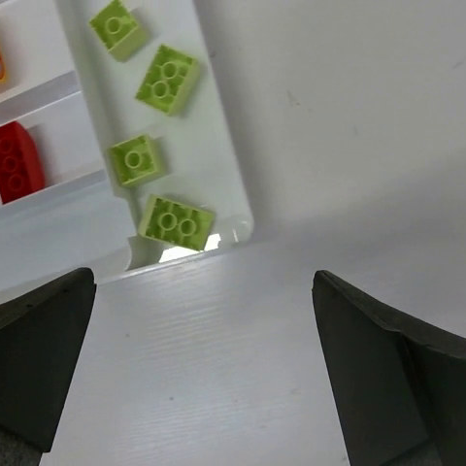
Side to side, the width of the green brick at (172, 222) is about 31 millimetres.
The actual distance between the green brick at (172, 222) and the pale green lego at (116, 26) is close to 164 millimetres.
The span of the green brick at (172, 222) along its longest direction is 52 millimetres.
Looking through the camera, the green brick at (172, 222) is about 287 millimetres away.
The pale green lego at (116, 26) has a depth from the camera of 300 millimetres.
